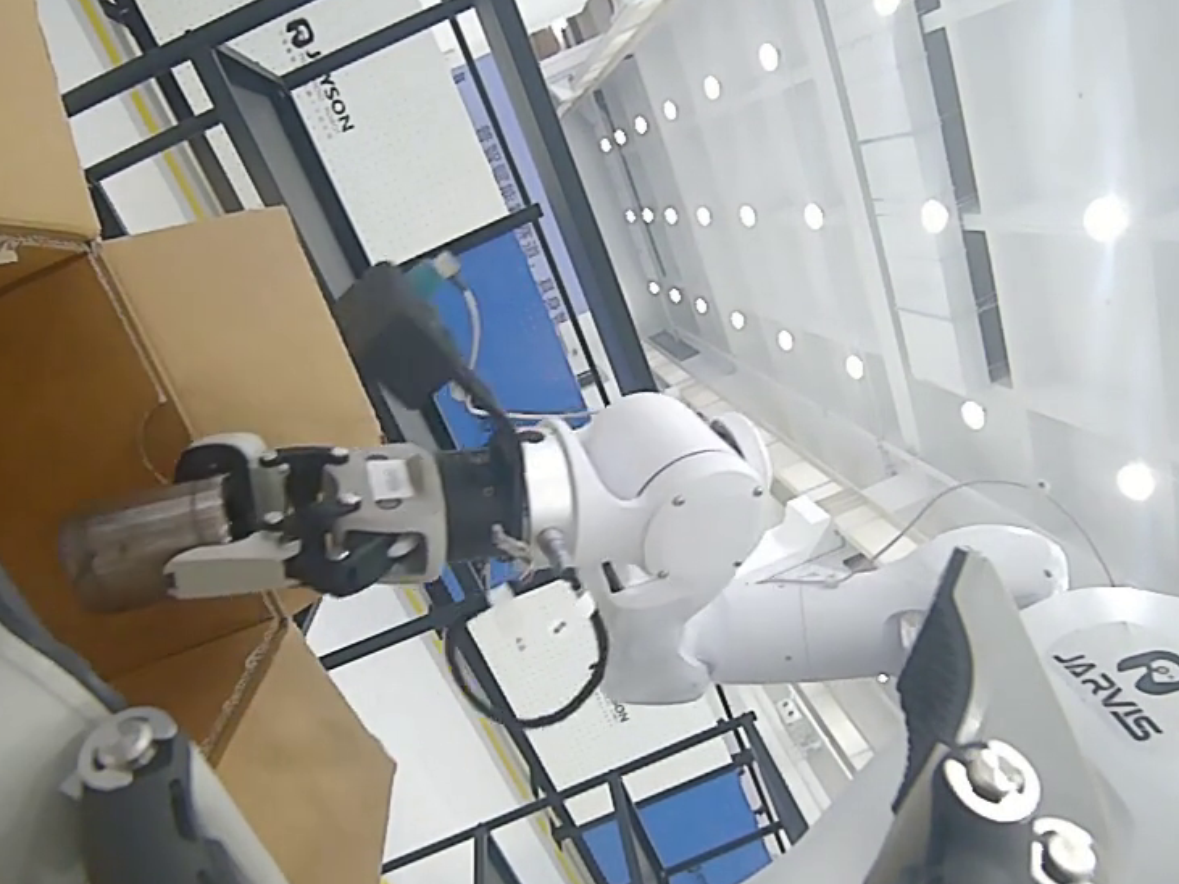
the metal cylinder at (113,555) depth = 0.323 m
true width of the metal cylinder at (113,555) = 0.043 m
